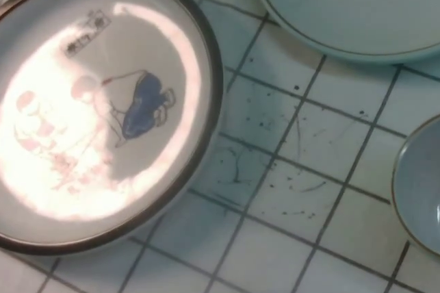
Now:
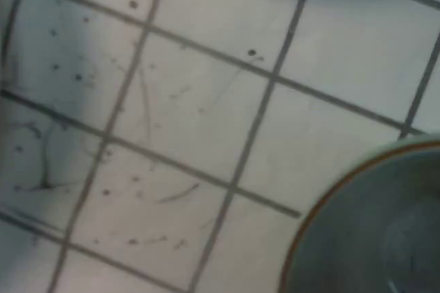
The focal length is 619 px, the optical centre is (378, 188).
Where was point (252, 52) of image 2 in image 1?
[361, 112]
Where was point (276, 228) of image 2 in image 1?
[370, 207]
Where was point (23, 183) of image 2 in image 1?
[223, 179]
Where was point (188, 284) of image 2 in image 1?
[315, 239]
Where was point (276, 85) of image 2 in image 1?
[374, 129]
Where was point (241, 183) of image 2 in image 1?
[350, 182]
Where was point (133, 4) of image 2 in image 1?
[296, 87]
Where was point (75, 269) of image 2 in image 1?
[248, 229]
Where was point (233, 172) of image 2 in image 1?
[346, 176]
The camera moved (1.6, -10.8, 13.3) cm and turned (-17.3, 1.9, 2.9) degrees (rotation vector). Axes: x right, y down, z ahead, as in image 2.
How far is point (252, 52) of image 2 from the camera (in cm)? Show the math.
Match in image 1: (361, 112)
Lens distortion: small
Without the rotation = (361, 112) rotated by (17.3, -1.9, -2.9) degrees = (329, -90)
Shift in y = -90 − 52 = -142 px
Pixels from centre = -90 − 188 = -278 px
Depth = (focal length × move down − pixels from centre × move ahead) / shift = (619 × (-10.8) − (-278) × 13.3) / (-142) = (-6685.2 − (-3697.4)) / (-142) = -2987.8 / (-142) = 21.0 cm
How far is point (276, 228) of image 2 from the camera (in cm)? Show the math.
Match in image 1: (370, 207)
Lens distortion: small
Without the rotation = (370, 207) rotated by (17.3, -1.9, -2.9) degrees = (345, 17)
Shift in y = 17 − 228 = -211 px
Pixels from centre = 17 − 188 = -171 px
Depth = (focal length × move down − pixels from centre × move ahead) / shift = (619 × (-10.8) − (-171) × 13.3) / (-211) = (-6685.2 − (-2274.3)) / (-211) = -4410.9 / (-211) = 20.9 cm
